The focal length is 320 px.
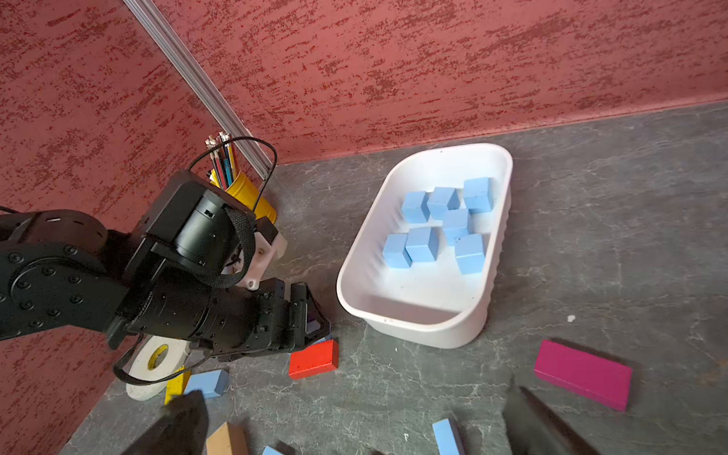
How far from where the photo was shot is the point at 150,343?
56.0cm

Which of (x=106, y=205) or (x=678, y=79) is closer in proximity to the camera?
(x=678, y=79)

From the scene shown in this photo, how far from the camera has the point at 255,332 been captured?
1.039ft

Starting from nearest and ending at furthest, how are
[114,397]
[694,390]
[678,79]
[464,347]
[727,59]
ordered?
[694,390] < [464,347] < [727,59] < [678,79] < [114,397]

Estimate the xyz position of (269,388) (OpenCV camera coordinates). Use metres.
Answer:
(-0.119, 0.188, 0.398)

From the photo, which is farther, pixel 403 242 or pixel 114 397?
pixel 114 397

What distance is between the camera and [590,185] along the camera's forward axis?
15.06 inches

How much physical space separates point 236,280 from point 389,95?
41.6 centimetres

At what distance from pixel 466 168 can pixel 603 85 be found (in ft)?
0.662

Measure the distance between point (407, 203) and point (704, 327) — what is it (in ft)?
0.991

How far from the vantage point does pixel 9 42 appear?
493 mm

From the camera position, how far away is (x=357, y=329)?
1.314ft

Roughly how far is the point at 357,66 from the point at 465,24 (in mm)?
186

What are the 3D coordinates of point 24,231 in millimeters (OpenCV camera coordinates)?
(-229, 2, 208)

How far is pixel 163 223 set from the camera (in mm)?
240

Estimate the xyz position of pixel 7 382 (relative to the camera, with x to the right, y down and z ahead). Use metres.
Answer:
(-0.584, 0.237, 0.502)

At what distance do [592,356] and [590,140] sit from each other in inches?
10.93

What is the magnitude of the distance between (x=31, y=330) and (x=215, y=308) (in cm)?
11.7

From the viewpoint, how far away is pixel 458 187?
457 millimetres

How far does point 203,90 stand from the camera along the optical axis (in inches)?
28.74

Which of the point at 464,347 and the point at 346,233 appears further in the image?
the point at 346,233

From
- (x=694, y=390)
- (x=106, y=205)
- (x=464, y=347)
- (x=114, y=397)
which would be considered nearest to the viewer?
(x=694, y=390)

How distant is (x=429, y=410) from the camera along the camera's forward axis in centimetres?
30.5
